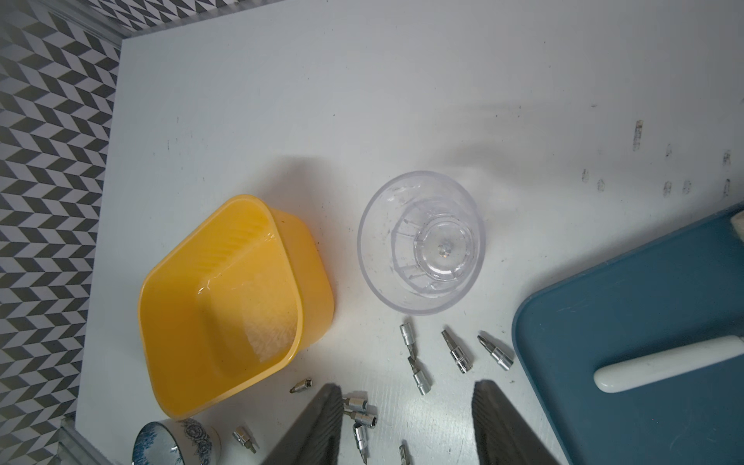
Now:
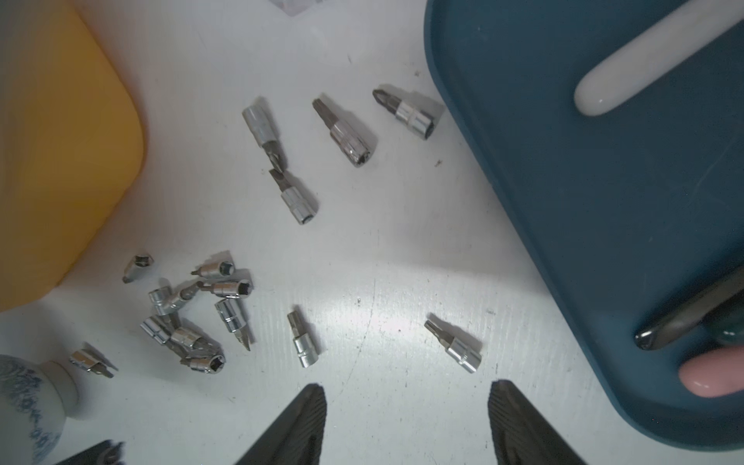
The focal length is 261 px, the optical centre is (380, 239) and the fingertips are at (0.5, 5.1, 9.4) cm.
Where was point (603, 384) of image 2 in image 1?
out of view
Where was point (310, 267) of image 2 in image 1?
[420, 419]
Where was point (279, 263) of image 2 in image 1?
[399, 410]
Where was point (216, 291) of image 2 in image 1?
[356, 418]
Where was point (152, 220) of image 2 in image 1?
[321, 359]
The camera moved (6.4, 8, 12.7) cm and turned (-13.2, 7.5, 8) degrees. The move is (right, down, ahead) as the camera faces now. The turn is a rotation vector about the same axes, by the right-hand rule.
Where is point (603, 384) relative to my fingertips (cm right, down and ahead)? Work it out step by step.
Same point in image 1: out of view, so can't triangulate
Depth ≈ 11.8 cm
Right of the camera ≈ 10.1 cm
Down from the camera ≈ 6.1 cm
From the fingertips = (right, down, depth) − fingertips = (10.1, 6.1, 11.8) − (0.5, 5.1, 9.4) = (9.6, 1.0, 2.4) cm
Between the fingers? no
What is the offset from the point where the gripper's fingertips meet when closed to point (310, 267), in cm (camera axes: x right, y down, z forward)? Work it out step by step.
Same point in image 1: (420, 419)
Lens distortion: small
With the camera's turn undone = (420, 419) rotated by (13.2, -7.5, -8) degrees = (401, 336)
Shift in x = 401 − 310 = 91 px
Pixels from centre = 401 − 380 = 21 px
Depth = (focal length × move right − pixels from centre × move ahead) / shift = (261 × 6.4 − 21 × 12.7) / 91 = (1670.4 − 266.7) / 91 = 1403.7 / 91 = 15.4 cm
Right of the camera = (x − centre x) × depth / focal length = (310 − 380) × 15.4 / 261 = -4.1 cm
Down from the camera = (y − centre y) × depth / focal length = (267 − 239) × 15.4 / 261 = 1.7 cm
From the fingertips = (right, down, depth) − fingertips = (-4.1, 1.7, 15.4) − (0.5, 5.1, 9.4) = (-4.6, -3.4, 6.0) cm
Between the fingers? no
